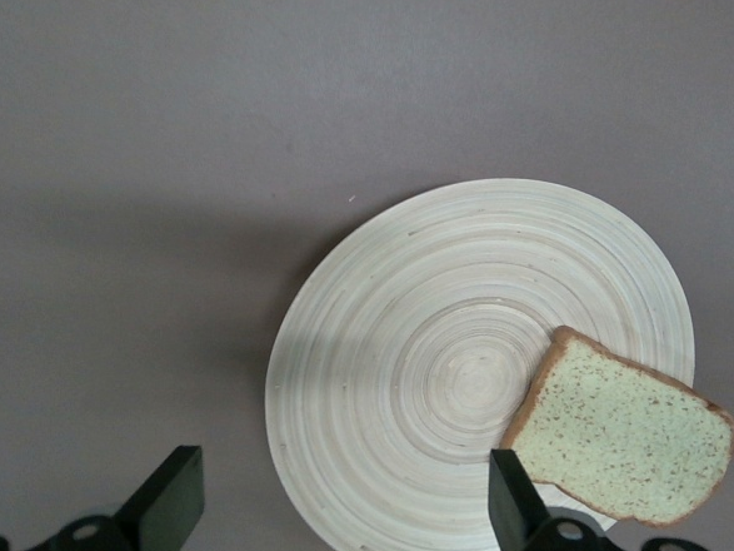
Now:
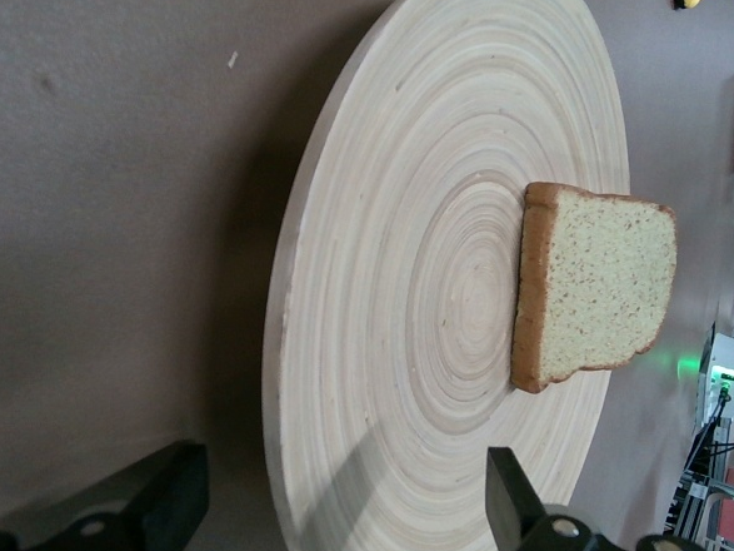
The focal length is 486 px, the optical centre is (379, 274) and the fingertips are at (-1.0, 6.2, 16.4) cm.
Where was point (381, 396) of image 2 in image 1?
[361, 384]
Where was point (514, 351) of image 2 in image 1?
[504, 436]
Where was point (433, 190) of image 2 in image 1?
[446, 294]
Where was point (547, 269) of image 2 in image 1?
[541, 389]
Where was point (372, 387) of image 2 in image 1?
[355, 374]
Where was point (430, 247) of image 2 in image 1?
[436, 325]
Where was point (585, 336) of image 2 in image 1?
[568, 462]
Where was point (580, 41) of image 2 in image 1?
[627, 241]
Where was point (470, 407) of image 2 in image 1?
[442, 444]
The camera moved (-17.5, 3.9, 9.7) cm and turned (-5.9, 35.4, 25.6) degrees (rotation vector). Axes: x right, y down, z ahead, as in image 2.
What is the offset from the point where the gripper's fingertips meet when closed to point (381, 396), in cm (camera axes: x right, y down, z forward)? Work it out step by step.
Same point in image 1: (361, 384)
Lens distortion: small
Corrected for the turn = (361, 384) rotated by (5.9, -35.4, -25.6) degrees = (78, 423)
Shift in x = 78 - 381 = -303 px
Pixels from centre = 78 - 379 = -301 px
Depth = (focal length * move right - pixels from centre * move ahead) / shift = (486 * (-17.5) - (-301) * 9.7) / (-303) = (-8505 - (-2919.7)) / (-303) = -5585.3 / (-303) = 18.4 cm
Right of the camera = (x - centre x) * depth / focal length = (381 - 379) * 18.4 / 486 = 0.1 cm
Down from the camera = (y - centre y) * depth / focal length = (396 - 274) * 18.4 / 486 = 4.6 cm
From the fingertips = (right, down, depth) - fingertips = (0.1, 4.6, 18.4) - (-1.0, 6.2, 16.4) = (1.1, -1.6, 2.0) cm
Between the fingers? no
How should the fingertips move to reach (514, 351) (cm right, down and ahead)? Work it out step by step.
Same point in image 1: (504, 436)
Lens distortion: small
Corrected for the turn = (504, 436) rotated by (5.9, -35.4, -25.6) degrees = (251, 381)
Shift in x = 251 - 514 = -263 px
Pixels from centre = 251 - 379 = -128 px
Depth = (focal length * move right - pixels from centre * move ahead) / shift = (486 * (-17.5) - (-128) * 9.7) / (-263) = (-8505 - (-1241.6)) / (-263) = -7263.4 / (-263) = 27.6 cm
Right of the camera = (x - centre x) * depth / focal length = (514 - 379) * 27.6 / 486 = 7.7 cm
Down from the camera = (y - centre y) * depth / focal length = (351 - 274) * 27.6 / 486 = 4.4 cm
From the fingertips = (right, down, depth) - fingertips = (7.7, 4.4, 27.6) - (-1.0, 6.2, 16.4) = (8.7, -1.8, 11.2) cm
Between the fingers? no
